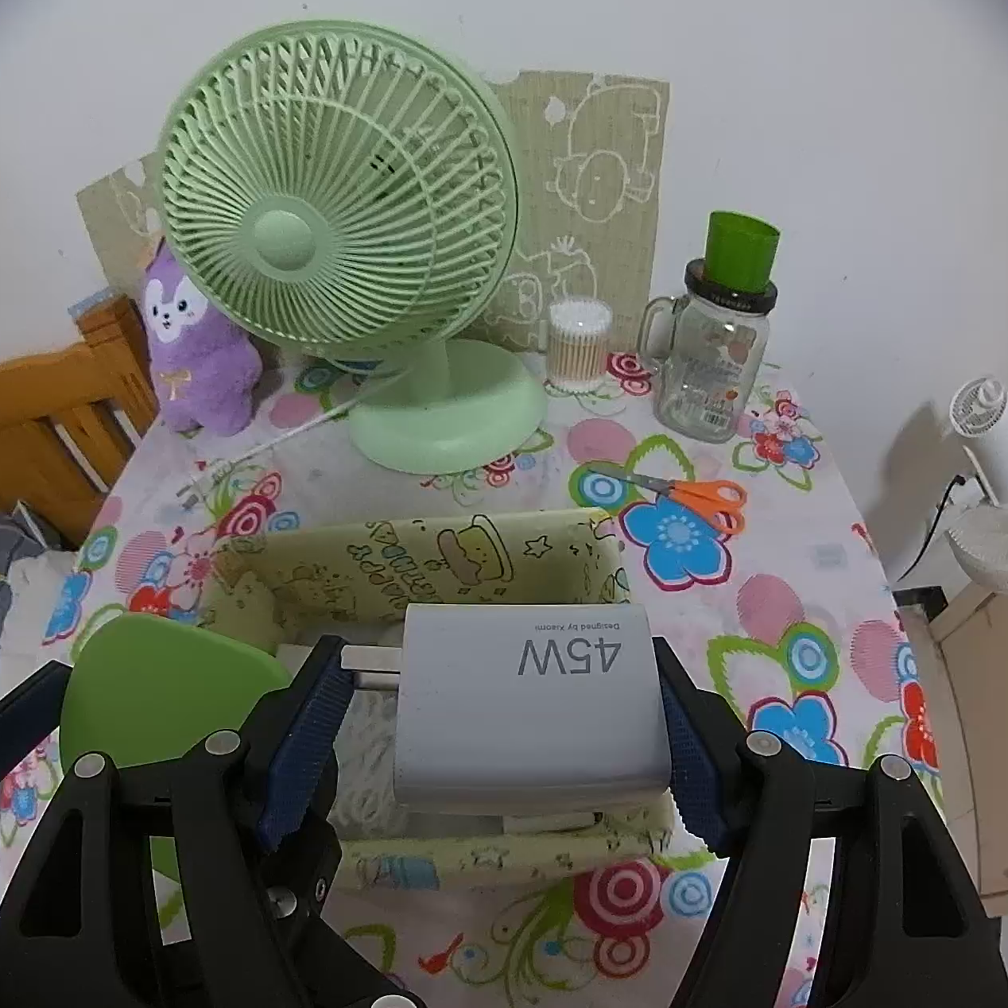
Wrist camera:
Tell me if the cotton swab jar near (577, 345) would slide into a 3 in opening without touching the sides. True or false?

True.

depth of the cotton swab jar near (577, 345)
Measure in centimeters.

39.0

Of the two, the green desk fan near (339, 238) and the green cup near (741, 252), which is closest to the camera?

green desk fan

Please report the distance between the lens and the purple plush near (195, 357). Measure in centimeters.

36.9

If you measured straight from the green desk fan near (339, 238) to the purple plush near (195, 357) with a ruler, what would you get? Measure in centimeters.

26.6

